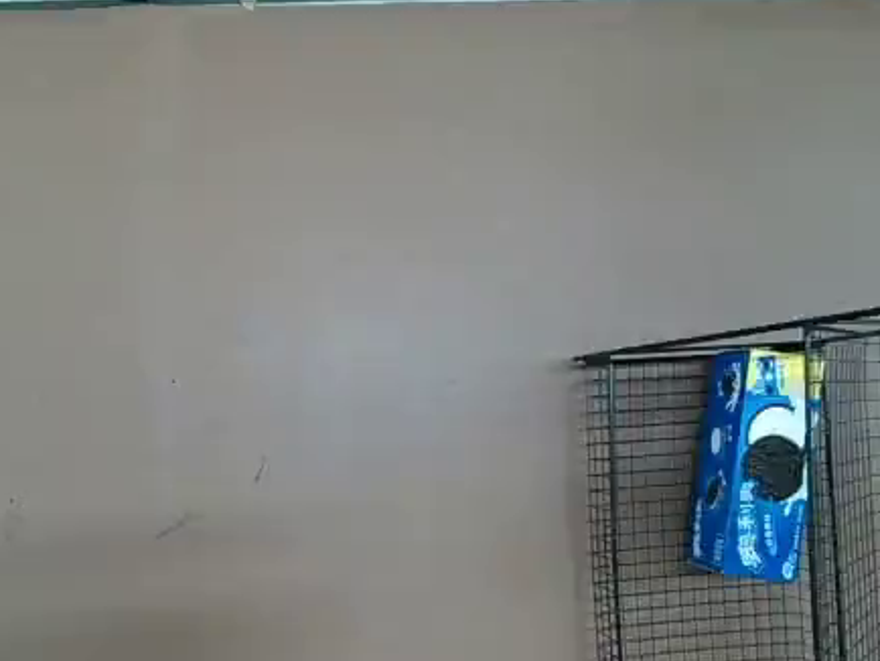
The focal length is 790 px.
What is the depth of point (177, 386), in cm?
61.7
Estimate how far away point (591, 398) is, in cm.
64.7
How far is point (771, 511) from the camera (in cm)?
59.1
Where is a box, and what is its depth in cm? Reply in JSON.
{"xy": [751, 467], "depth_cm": 59.0}
